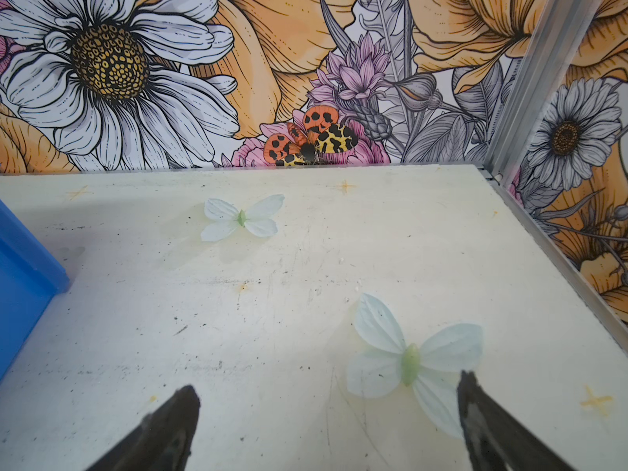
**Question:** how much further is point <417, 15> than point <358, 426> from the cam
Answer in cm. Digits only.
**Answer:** 15.5

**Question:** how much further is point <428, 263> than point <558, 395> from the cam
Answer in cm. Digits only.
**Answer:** 8.9

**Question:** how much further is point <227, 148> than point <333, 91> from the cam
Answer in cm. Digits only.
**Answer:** 6.1

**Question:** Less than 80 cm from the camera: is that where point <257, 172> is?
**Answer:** yes

